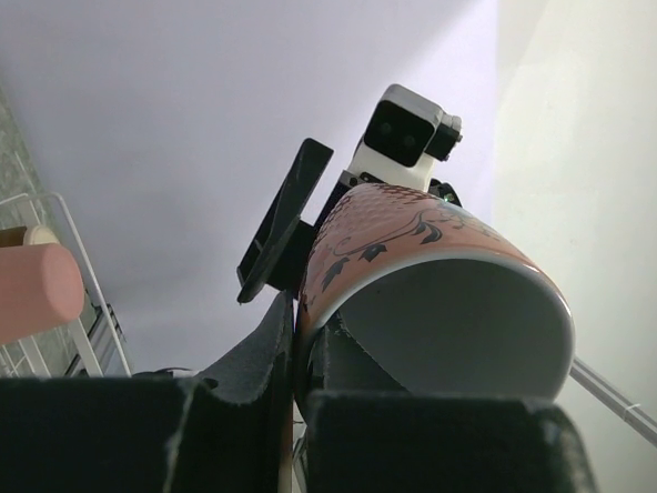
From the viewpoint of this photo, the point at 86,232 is 80.2 centimetres away.
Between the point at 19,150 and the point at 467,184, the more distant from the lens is the point at 467,184.
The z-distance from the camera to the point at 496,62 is 83.8 centimetres.
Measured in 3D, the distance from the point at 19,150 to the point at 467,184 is 80.9 centimetres.
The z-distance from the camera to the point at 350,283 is 10.9 centimetres.
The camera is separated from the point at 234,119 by 78.4 centimetres.
